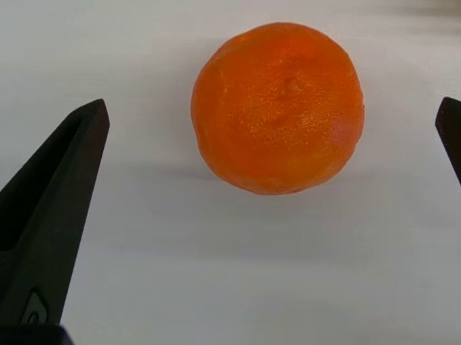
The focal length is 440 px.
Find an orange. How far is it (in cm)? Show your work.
Position in the image: (277, 108)
Endpoints: (194, 130), (360, 88)
Size in pixels = √((360 − 194)² + (130 − 88)²) = 171 px
Actual size ≈ 6.9 cm
Distance = focal length × actual size / size in pixels = 440 × 6.9 / 171 = 17.8 cm
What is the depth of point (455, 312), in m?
0.241
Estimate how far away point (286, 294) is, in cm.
24.6
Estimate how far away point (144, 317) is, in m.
0.253
